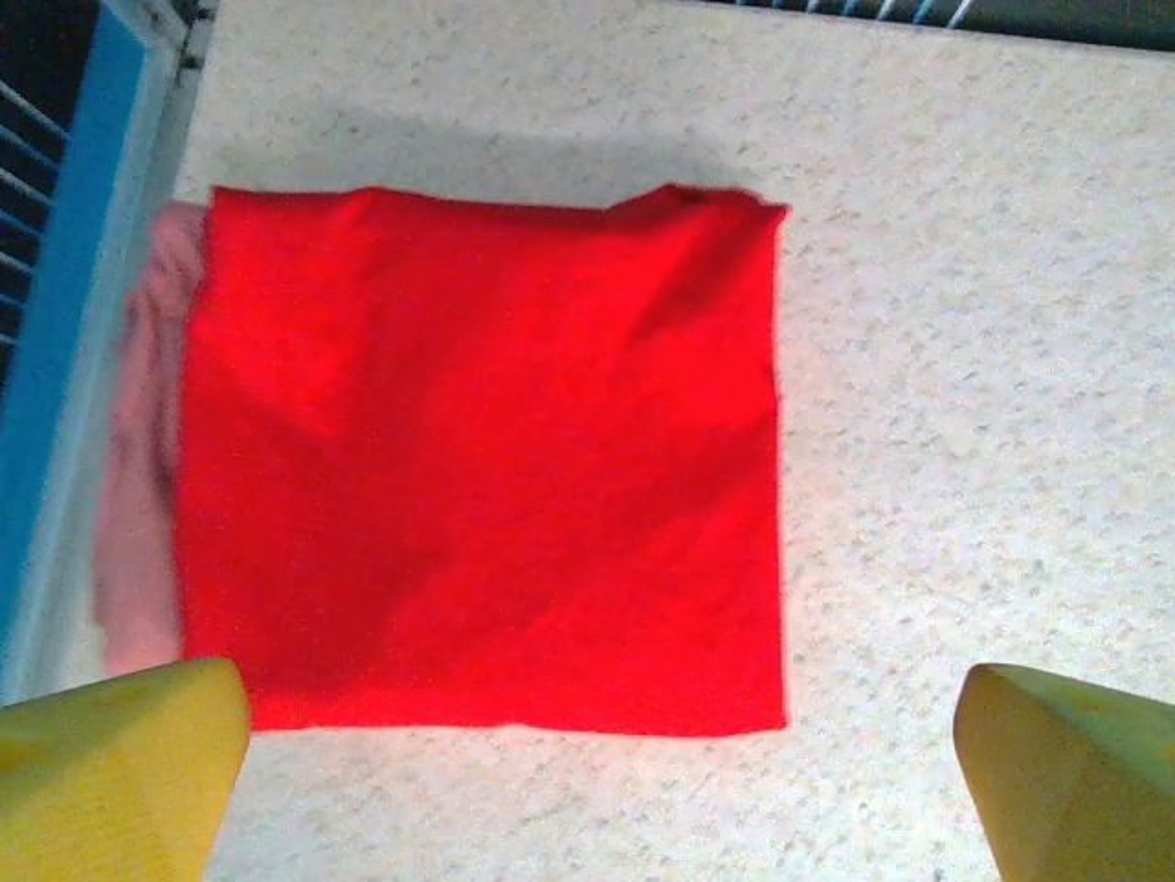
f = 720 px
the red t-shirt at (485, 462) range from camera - 26.7 cm
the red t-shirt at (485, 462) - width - 22.9 cm
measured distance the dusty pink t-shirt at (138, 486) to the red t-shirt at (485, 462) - 14.1 cm
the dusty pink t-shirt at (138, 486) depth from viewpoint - 28.1 cm
